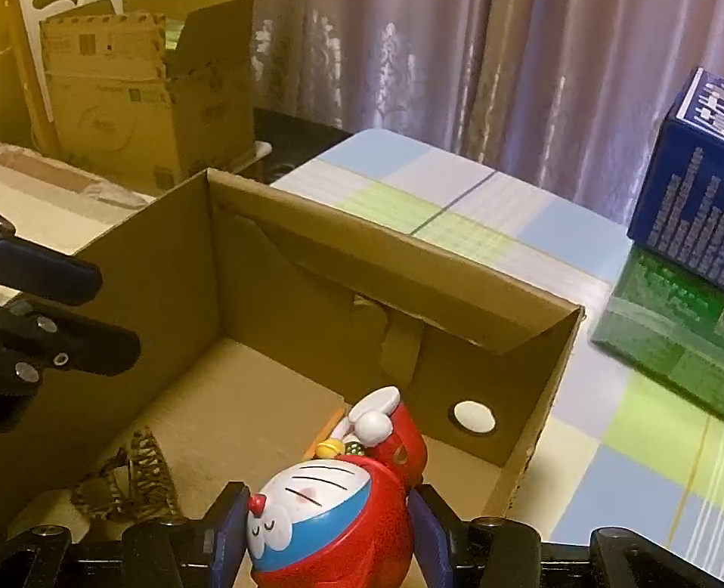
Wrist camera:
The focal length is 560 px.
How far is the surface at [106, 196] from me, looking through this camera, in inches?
40.7 in
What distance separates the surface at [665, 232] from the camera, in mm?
322 mm
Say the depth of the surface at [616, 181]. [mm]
1315 mm
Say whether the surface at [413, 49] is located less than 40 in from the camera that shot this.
No
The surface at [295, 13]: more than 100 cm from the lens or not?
Yes
